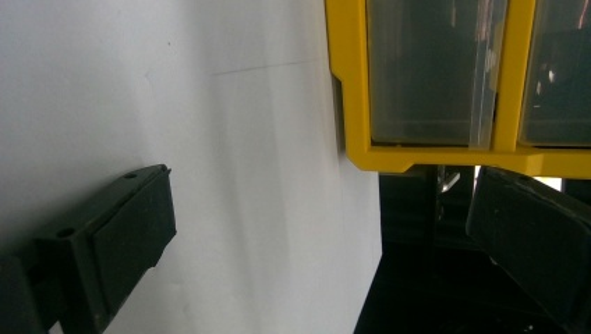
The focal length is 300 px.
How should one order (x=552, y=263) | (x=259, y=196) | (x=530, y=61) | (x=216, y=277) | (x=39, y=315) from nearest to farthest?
(x=39, y=315) → (x=552, y=263) → (x=216, y=277) → (x=259, y=196) → (x=530, y=61)

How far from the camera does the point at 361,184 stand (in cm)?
31.7

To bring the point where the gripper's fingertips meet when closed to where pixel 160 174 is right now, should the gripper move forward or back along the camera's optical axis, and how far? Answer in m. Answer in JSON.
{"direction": "back", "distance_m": 0.036}

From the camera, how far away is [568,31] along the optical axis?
168 millimetres

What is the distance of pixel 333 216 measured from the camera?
24.5cm

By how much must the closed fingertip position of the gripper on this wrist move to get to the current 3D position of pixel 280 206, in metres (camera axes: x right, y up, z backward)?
(-0.016, -0.013, -0.053)

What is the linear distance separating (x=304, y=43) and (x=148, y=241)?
0.492 feet

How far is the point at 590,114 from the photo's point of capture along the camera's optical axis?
0.576 feet

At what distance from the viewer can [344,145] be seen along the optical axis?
258 mm

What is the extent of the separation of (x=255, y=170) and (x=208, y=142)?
1.32 inches

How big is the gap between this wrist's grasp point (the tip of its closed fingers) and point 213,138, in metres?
0.04

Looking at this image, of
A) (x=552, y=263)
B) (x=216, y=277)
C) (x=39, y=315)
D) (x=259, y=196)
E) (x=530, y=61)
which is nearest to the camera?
(x=39, y=315)

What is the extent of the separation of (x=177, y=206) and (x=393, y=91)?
174mm

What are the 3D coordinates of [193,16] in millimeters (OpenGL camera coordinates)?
(-35, 53, -104)

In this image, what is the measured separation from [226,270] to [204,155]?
5.1 cm

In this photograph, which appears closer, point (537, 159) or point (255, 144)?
point (255, 144)

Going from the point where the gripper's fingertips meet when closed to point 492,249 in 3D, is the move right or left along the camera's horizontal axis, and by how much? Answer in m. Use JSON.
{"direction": "right", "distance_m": 0.047}

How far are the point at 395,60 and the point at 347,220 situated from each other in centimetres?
14.3

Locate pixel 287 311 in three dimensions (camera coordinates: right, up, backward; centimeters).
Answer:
(-0.4, -8.5, -18.0)

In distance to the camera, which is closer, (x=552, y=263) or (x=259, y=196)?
(x=552, y=263)

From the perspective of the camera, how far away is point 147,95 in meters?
0.09

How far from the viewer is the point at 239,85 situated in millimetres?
128

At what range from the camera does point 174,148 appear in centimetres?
10.0

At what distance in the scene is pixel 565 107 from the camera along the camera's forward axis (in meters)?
0.18

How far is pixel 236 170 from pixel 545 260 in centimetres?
10.4

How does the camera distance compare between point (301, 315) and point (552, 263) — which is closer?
point (552, 263)

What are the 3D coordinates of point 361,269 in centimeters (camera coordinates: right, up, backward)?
(7.5, -11.2, -33.5)
